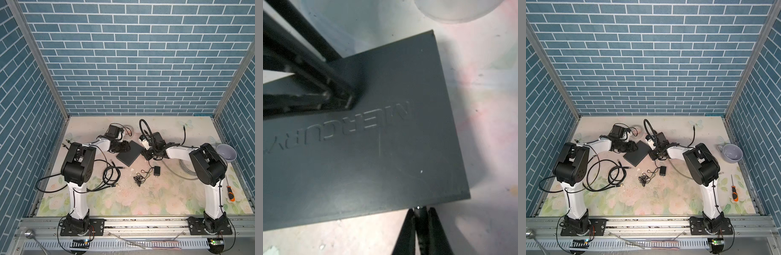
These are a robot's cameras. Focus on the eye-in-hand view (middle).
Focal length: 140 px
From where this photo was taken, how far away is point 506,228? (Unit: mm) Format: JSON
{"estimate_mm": 74}
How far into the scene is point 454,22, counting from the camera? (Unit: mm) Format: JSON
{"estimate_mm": 119}
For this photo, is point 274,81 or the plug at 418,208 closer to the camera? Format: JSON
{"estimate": "plug at 418,208"}
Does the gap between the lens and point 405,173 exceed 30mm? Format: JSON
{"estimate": true}
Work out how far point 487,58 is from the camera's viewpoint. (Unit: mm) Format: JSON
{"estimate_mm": 103}
